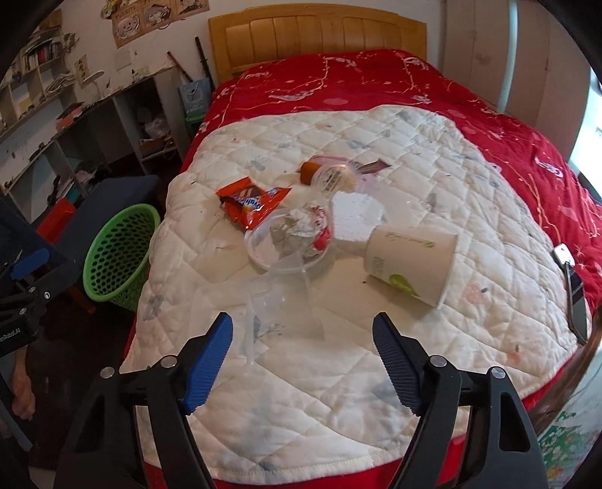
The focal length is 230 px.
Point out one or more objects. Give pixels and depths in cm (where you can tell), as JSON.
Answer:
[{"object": "clear plastic cup", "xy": [280, 301]}, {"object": "white quilt", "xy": [433, 162], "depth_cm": 40.7}]

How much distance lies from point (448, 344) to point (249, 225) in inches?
9.86

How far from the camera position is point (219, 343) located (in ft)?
0.31

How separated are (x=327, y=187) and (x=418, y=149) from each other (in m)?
0.31

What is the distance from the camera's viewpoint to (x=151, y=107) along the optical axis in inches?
47.16

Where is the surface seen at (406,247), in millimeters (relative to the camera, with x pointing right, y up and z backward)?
(92, 7, -188)

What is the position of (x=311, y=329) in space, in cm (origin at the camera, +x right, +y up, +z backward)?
(1.0, -6.6, -20.1)

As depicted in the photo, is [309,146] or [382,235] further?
[309,146]

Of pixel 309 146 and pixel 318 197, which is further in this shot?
pixel 309 146

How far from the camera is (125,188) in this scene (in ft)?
1.96

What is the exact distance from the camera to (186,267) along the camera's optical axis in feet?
0.85

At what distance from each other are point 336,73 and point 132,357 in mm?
1504

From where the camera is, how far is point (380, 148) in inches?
16.76

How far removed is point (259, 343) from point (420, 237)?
6.72 inches

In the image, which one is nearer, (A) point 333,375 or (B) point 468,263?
(A) point 333,375

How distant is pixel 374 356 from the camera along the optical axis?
0.18 meters

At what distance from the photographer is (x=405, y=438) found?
13.2cm

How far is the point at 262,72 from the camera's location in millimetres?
1122
